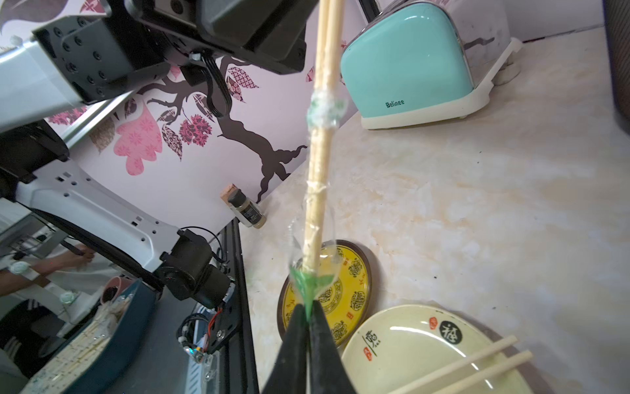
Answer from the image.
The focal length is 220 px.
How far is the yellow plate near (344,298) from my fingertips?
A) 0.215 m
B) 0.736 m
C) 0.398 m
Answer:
A
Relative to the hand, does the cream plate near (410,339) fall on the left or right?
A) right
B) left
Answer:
A
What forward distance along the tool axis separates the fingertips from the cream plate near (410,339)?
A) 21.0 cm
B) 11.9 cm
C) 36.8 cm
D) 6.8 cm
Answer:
D
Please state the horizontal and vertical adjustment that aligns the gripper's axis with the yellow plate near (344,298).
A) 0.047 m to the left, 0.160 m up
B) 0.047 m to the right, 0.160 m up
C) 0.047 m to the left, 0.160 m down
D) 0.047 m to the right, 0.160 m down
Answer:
D
